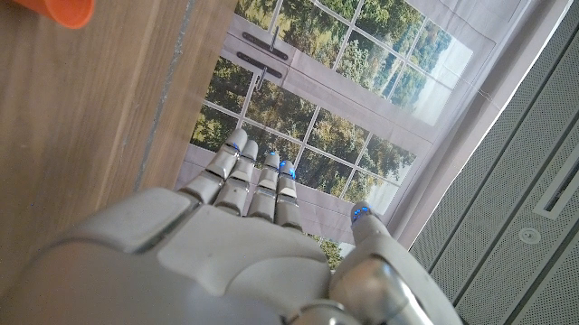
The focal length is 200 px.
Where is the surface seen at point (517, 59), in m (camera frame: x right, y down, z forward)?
(0.718, -0.328, 0.649)

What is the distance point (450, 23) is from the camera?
0.601m

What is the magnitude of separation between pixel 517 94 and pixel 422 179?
1.007 m

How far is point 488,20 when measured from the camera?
2.013 ft

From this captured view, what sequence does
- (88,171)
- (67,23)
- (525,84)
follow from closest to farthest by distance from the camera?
1. (67,23)
2. (88,171)
3. (525,84)

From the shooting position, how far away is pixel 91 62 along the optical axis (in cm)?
15.6

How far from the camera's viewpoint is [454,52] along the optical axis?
2.061ft

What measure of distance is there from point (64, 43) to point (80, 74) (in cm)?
2.4

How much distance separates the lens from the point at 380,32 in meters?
0.579

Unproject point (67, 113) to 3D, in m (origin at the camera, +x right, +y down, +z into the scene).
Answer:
(-0.170, -0.039, 0.152)

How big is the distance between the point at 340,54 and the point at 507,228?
1257mm

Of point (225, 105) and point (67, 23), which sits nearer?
point (67, 23)

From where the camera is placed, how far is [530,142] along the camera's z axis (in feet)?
3.509

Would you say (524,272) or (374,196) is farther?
(524,272)

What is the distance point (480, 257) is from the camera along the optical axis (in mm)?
1133

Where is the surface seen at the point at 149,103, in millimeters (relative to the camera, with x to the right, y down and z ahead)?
(-188, -80, 265)

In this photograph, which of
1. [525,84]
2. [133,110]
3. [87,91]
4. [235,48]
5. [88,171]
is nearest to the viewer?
[87,91]

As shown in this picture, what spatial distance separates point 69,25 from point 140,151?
0.218 meters

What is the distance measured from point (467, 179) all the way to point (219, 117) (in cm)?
148.8

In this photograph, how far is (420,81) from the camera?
63.8 centimetres

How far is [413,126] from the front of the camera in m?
0.680

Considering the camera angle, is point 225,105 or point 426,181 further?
point 426,181

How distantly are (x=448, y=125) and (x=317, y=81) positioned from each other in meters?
0.489
